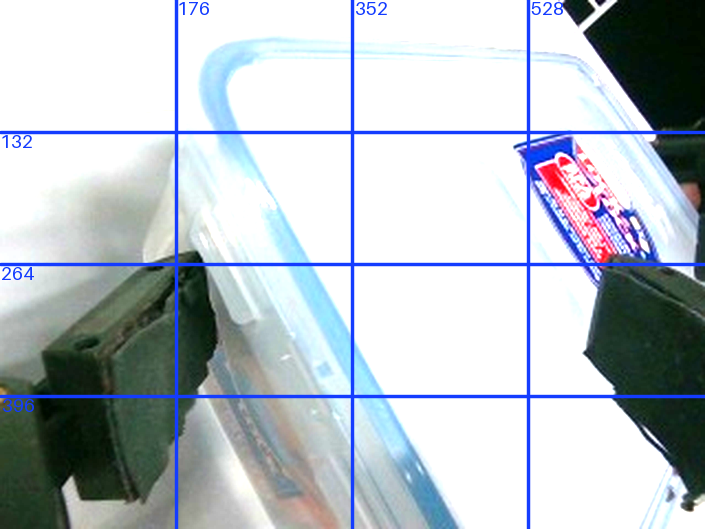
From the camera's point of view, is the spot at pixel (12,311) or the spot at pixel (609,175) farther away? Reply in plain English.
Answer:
The spot at pixel (609,175), by depth.
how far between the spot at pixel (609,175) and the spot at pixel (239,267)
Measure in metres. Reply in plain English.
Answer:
approx 0.132 metres
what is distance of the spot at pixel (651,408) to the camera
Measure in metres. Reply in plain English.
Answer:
0.077 metres from the camera.
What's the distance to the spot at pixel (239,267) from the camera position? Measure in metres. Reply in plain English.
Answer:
Roughly 0.069 metres.
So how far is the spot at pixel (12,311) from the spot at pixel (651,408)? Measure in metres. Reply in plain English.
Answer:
Somewhere around 0.130 metres.
